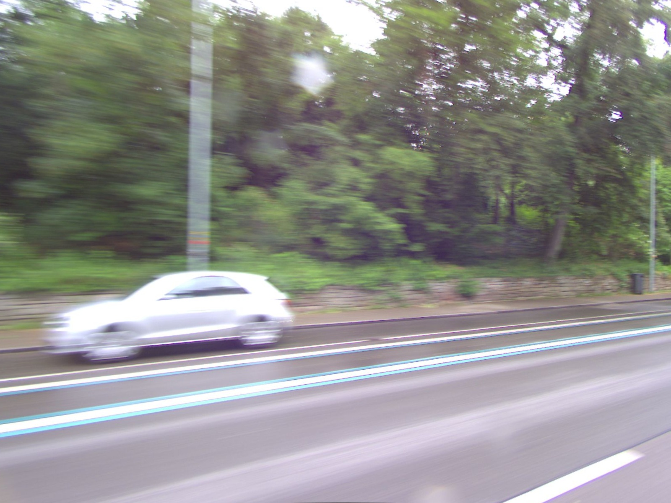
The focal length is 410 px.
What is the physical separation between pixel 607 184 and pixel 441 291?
15187mm

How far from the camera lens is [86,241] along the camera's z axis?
41.4 feet

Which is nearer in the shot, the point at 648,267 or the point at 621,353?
the point at 621,353

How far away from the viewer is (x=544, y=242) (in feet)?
77.9

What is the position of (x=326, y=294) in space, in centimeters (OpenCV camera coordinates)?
(-28, 127, 1279)

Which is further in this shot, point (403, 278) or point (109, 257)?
point (403, 278)

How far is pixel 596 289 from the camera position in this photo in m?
20.1

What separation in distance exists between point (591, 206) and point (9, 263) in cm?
2439

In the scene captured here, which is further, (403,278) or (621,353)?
(403,278)

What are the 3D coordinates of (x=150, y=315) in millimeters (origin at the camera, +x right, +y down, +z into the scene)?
(-3077, 1014, 6953)

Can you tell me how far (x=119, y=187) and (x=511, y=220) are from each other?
23.0m

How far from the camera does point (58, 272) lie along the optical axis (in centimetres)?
985

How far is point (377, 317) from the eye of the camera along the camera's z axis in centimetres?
1126

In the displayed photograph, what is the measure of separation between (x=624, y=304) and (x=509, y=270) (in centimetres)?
430

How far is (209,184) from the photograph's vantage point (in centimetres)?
1305

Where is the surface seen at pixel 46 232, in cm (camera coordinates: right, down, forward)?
(-743, -47, 1083)

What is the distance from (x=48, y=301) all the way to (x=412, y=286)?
1049cm

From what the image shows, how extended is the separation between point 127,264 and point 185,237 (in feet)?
5.23

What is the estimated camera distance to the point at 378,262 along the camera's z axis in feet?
49.1

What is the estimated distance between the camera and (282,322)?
319 inches

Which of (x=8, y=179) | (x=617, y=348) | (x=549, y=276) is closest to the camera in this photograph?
(x=617, y=348)

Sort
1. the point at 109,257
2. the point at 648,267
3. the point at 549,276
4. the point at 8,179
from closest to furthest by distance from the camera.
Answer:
the point at 109,257, the point at 8,179, the point at 549,276, the point at 648,267

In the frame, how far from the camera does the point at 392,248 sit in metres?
17.3
